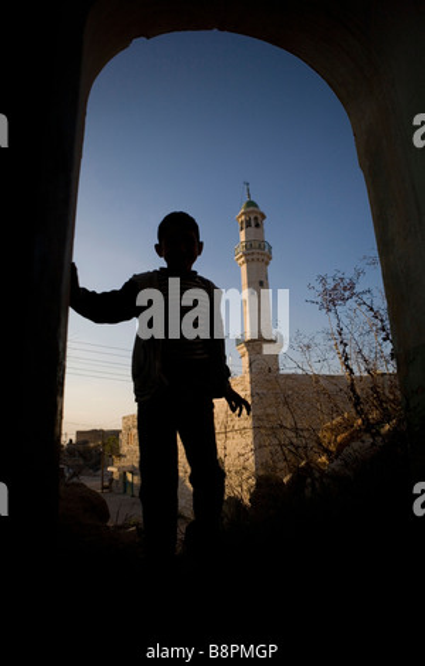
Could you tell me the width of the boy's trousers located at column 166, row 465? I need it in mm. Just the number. 289
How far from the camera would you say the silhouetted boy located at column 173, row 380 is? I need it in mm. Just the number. 1589
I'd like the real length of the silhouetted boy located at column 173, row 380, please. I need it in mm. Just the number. 1253
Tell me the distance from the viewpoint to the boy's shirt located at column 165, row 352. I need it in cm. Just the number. 161.1
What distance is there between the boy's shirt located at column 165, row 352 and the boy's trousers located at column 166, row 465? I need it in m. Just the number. 0.416
